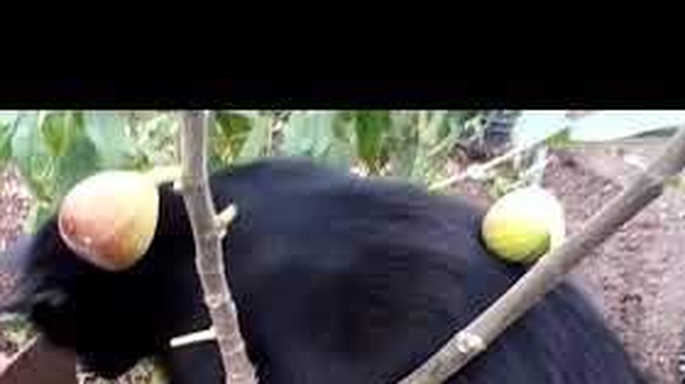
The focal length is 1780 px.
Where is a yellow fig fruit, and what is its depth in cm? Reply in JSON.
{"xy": [111, 218], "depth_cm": 81.6}
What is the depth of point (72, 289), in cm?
123.7
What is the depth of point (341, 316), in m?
1.16
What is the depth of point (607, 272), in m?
1.80
